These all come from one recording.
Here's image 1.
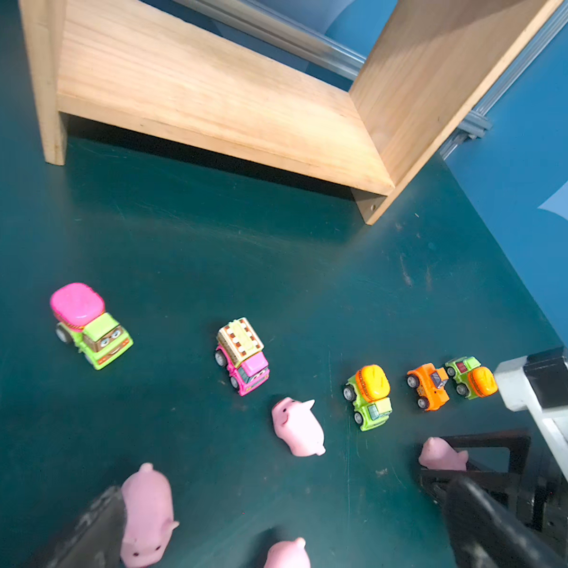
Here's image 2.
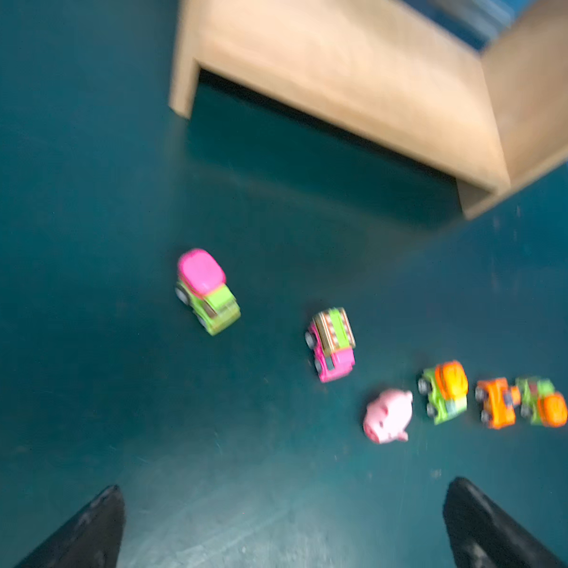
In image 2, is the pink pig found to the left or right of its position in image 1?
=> right
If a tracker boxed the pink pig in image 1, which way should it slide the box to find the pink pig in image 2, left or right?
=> right
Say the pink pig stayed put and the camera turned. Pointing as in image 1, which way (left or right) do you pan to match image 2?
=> left
